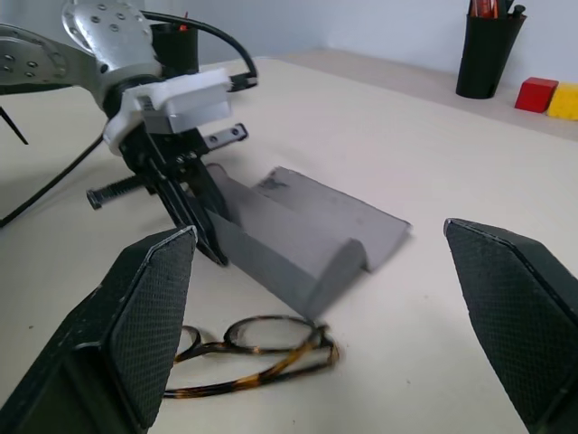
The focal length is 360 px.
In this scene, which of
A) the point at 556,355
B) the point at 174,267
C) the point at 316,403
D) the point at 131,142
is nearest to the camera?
the point at 556,355

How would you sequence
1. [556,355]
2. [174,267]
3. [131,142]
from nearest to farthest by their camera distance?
1. [556,355]
2. [174,267]
3. [131,142]

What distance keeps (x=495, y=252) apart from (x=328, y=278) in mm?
143

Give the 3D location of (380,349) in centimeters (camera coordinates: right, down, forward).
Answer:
(5.3, 7.3, 19.5)

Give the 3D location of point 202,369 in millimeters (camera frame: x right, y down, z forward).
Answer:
(-43, 81, 189)

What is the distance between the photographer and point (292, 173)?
0.353 meters

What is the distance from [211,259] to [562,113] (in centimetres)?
57.2

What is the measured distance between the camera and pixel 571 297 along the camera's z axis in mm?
61

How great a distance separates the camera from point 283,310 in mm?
221

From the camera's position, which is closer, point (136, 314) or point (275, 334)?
point (136, 314)

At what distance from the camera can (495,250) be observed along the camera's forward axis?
78mm

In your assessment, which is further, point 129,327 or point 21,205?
point 21,205

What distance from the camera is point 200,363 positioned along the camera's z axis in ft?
0.629

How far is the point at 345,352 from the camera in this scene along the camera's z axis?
0.195 meters

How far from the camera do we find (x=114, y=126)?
250 mm

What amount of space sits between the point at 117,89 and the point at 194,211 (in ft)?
0.346

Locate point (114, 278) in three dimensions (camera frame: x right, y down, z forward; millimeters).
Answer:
(-33, 12, 68)

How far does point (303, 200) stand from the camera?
31.8cm

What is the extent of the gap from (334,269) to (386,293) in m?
0.040

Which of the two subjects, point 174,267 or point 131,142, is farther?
point 131,142

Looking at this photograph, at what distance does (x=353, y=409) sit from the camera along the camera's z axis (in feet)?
0.551

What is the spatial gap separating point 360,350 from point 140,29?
0.901 ft

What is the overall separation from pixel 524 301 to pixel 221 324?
0.573 feet
